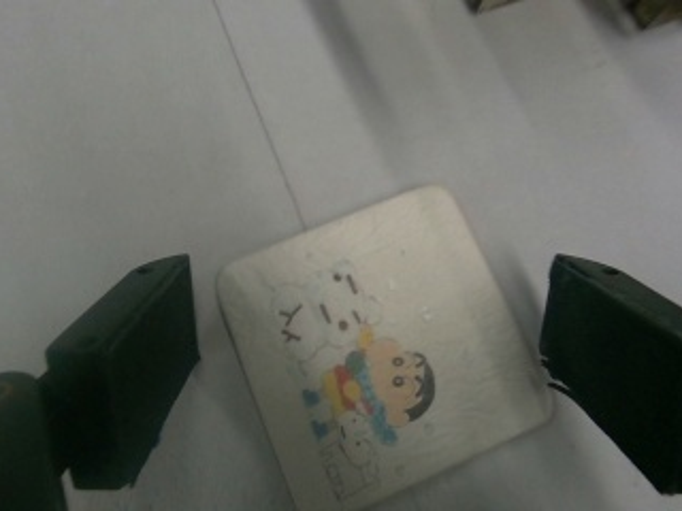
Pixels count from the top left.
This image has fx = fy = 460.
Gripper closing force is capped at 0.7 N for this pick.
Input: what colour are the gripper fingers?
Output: black, slightly greenish
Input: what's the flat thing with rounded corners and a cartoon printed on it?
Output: It's a pale square tile, possibly a coaster.
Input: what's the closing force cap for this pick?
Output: The closing force is capped at 0.7 N.
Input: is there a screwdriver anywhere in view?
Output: No, there's no screwdriver in view.
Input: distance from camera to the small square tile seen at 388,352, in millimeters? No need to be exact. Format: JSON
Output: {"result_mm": 99}
